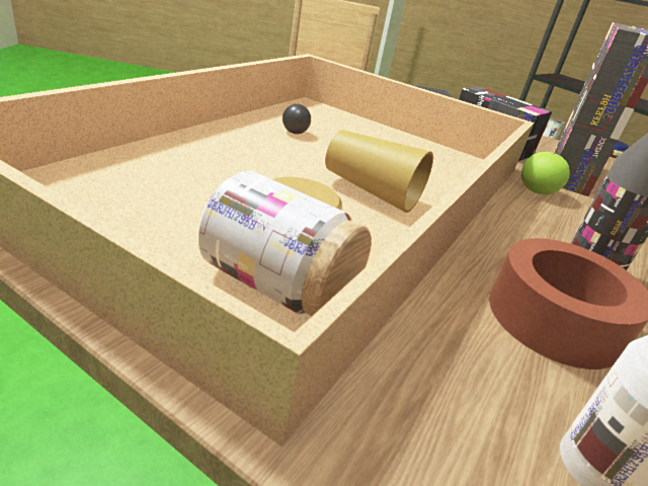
Can you tell me whether the box at [604, 105] or the jar at [281, 242] is closer to the camera?
(A) the box
(B) the jar
B
Guess how far the spot at [238, 321] is from the lens.
(A) 51.3 centimeters
(B) 24.6 centimeters
B
Distance of the cup at [381, 167] from the lens?
(A) 50.7 centimeters
(B) 72.6 centimeters
A
